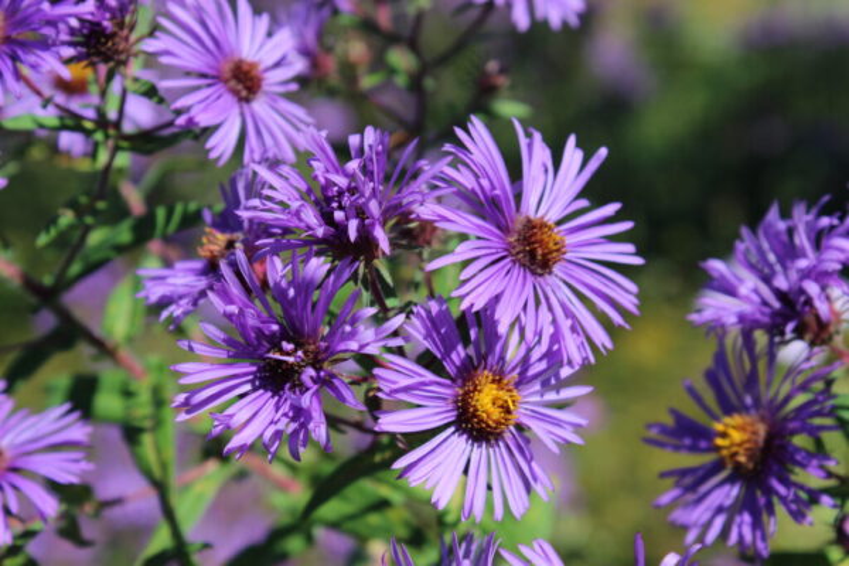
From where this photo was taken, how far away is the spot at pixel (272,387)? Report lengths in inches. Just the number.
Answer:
7
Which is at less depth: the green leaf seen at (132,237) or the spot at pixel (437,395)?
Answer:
spot at pixel (437,395)
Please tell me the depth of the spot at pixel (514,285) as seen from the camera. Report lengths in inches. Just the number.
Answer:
7
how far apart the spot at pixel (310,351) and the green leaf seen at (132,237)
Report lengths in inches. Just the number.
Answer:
2
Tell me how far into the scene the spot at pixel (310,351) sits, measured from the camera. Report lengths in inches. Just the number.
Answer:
7
